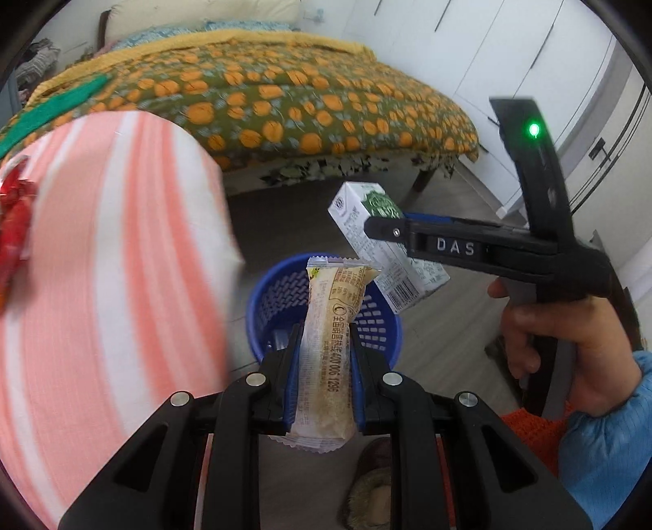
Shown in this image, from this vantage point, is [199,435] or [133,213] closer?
[199,435]

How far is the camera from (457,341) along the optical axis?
29.19 inches

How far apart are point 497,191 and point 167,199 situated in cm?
183.3

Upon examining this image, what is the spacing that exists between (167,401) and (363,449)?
60.7cm

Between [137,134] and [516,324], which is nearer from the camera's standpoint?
[516,324]

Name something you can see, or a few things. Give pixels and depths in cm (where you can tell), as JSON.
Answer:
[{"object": "blue mesh waste basket", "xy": [383, 325]}, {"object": "beige snack wrapper", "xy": [331, 337], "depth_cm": 10.2}]

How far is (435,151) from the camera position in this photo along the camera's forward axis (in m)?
0.73

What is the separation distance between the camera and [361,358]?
0.09 metres

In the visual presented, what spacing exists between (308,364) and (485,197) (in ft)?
5.96

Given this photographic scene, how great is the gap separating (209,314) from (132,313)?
5.0 centimetres

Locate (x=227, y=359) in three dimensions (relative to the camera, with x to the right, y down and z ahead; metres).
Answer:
(-0.055, 0.048, 0.126)

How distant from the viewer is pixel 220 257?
0.15m

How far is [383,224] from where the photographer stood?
0.18 m

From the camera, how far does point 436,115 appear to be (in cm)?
68.1

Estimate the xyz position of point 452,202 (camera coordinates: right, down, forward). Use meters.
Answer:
(0.713, -0.397, 1.229)

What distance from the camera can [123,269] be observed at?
0.402ft

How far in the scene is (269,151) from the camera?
1.453 feet

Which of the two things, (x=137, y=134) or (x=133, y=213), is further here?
(x=137, y=134)
